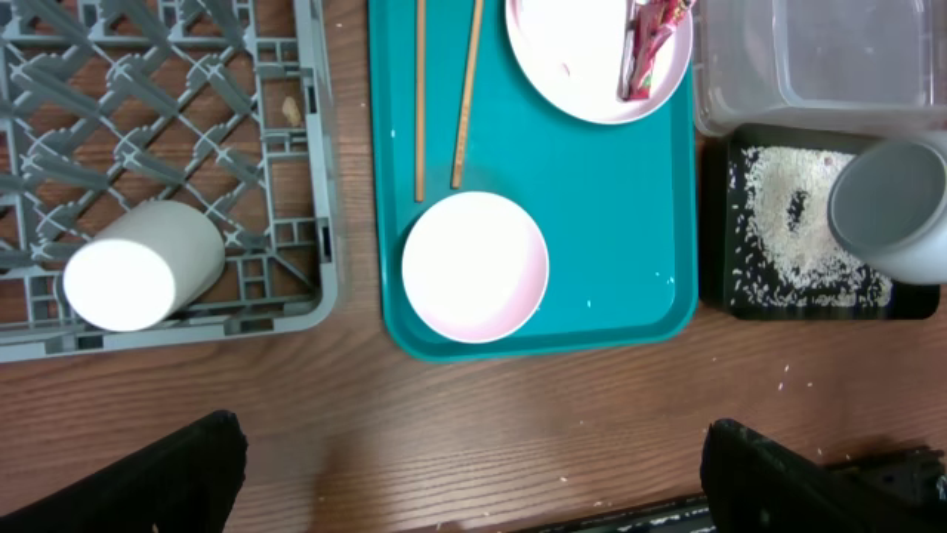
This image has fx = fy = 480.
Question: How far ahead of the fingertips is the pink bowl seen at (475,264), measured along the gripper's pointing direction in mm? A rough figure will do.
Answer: 301 mm

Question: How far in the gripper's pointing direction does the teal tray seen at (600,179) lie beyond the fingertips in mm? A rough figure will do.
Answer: 376 mm

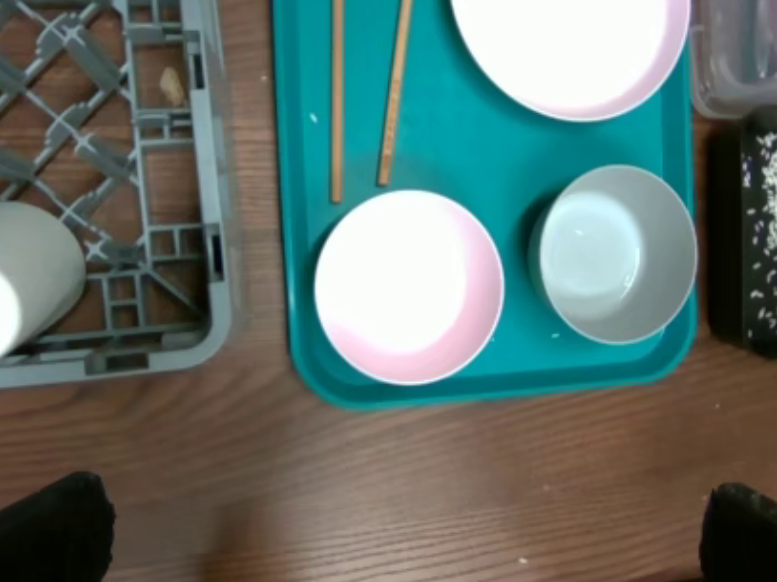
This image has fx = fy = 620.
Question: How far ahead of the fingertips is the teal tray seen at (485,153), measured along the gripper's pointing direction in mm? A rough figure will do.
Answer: 367 mm

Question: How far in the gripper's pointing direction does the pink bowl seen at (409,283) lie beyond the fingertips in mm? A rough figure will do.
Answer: 301 mm

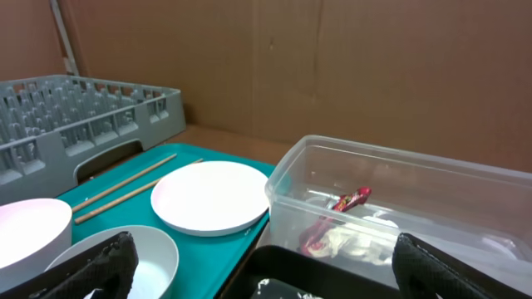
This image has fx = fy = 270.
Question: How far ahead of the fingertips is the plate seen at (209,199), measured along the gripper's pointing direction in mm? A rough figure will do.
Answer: 277 mm

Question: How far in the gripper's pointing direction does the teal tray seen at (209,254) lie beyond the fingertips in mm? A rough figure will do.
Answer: 173 mm

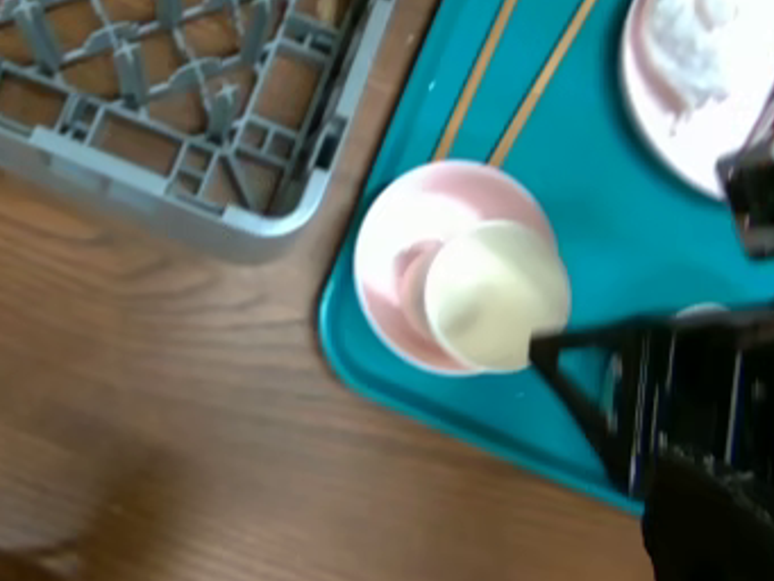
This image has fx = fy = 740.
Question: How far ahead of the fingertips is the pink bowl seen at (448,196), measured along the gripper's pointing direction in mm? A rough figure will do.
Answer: 312 mm

